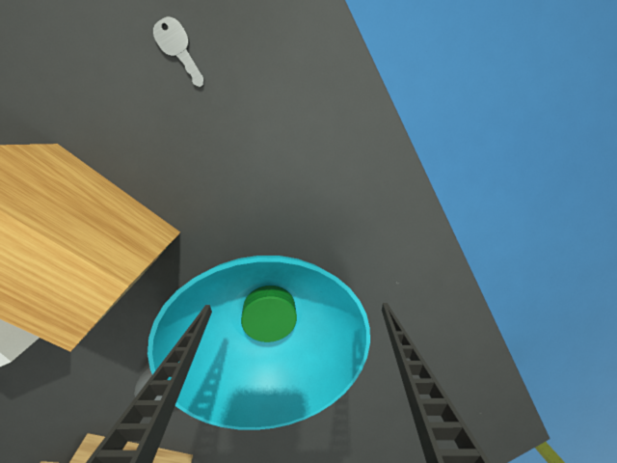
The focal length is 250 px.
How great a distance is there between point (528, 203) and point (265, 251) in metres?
1.687

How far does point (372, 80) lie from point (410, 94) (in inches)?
43.05

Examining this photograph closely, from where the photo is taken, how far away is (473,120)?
116.7cm

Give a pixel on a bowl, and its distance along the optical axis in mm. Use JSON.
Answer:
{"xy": [258, 370], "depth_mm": 246}

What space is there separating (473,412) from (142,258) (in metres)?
0.448

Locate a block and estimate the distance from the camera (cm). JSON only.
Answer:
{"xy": [67, 242], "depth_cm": 12.3}

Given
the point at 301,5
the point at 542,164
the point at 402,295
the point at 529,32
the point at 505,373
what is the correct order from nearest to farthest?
1. the point at 301,5
2. the point at 402,295
3. the point at 505,373
4. the point at 529,32
5. the point at 542,164

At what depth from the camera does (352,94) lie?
0.189 m

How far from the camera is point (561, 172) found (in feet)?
4.360

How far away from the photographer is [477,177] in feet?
4.168

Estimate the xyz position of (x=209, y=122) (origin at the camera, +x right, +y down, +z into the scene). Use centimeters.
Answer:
(-7.1, -7.8, 18.2)

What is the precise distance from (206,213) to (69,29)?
136mm

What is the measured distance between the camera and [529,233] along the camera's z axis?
143.6 centimetres

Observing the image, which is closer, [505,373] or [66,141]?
[66,141]

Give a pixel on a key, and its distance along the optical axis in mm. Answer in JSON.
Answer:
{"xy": [176, 45], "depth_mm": 162}

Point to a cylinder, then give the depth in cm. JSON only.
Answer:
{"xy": [269, 313], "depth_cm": 21.6}

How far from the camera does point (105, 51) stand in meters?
0.160

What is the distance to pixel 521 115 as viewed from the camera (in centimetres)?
119.2

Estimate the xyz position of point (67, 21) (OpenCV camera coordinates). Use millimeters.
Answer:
(-146, -127, 153)

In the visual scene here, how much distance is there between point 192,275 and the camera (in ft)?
0.722

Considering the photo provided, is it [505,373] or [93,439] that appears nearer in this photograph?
[93,439]
